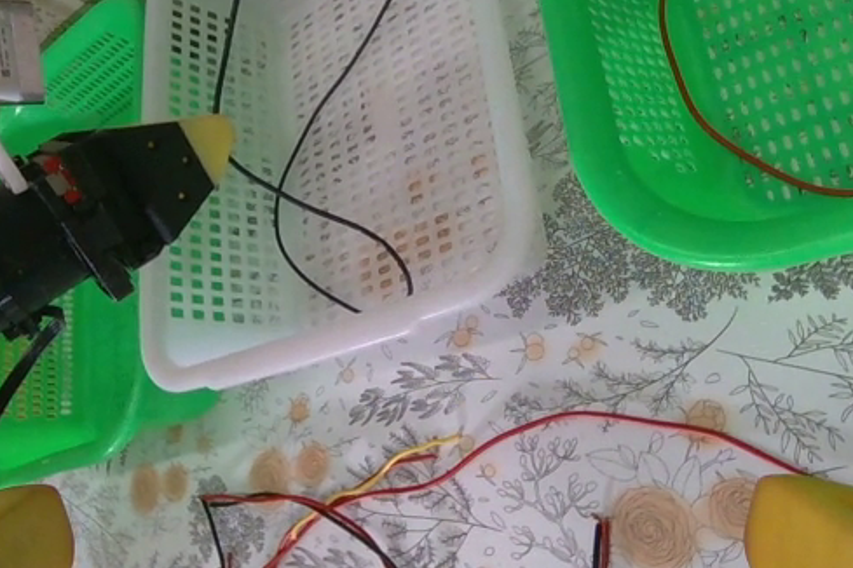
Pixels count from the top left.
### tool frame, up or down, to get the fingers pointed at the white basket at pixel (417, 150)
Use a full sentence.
For pointing at the white basket at pixel (417, 150), the required vertical shift in the gripper's own frame is down.

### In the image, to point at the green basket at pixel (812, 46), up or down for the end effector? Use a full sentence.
To aim directly at the green basket at pixel (812, 46), the end effector must shift, in its own camera frame, up.

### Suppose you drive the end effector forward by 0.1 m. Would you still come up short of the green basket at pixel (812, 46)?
yes

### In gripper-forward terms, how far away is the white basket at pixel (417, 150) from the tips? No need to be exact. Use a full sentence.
The approach depth from the fingertips to the white basket at pixel (417, 150) is about 0.36 m.

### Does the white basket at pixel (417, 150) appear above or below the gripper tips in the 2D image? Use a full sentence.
In the 2D image, the white basket at pixel (417, 150) is above the gripper tips.

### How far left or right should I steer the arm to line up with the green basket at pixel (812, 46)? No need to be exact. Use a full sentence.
The side-to-side move that centers the gripper on the green basket at pixel (812, 46) is 0.19 m right.

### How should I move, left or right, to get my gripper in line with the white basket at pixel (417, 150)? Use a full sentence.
The side of the gripper that the white basket at pixel (417, 150) is on is the right.

